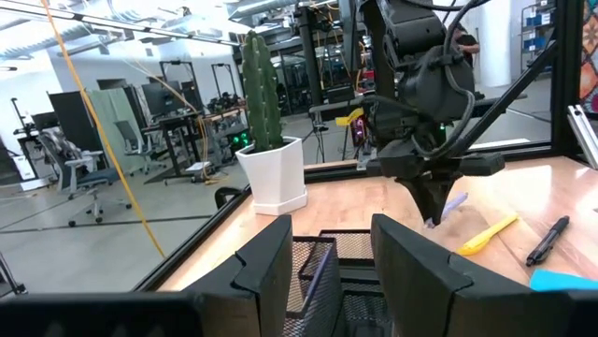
Which sideways direction is away from the yellow pen at pixel (476, 243) for the gripper, left or right?
(A) left
(B) right
A

From the black pen at pixel (538, 256), in which camera directions and by how much does the yellow pen at pixel (476, 243) lie? Left/right, up/down, forward/back please.
(A) 45 millimetres to the left / 3 millimetres up / 50 millimetres forward
(B) 45 millimetres to the right / 3 millimetres up / 50 millimetres forward
A

